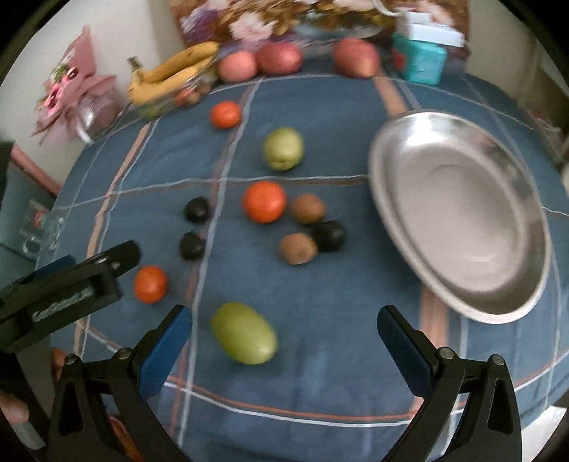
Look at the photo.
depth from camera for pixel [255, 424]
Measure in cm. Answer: Around 12.8 centimeters.
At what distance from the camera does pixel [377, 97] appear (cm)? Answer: 22.8 centimeters.
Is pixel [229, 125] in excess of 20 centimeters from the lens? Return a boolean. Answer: true
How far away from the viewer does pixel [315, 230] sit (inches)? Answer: Roughly 6.6 inches.
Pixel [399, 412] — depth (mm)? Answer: Looks like 113 millimeters.
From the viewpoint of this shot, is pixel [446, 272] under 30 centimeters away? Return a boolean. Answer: true
